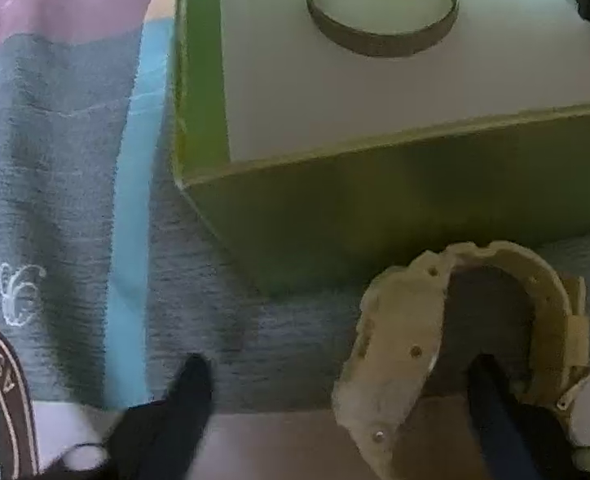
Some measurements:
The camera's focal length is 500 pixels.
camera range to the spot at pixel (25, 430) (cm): 14
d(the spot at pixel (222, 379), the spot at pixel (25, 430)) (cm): 7
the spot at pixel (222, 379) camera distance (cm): 14
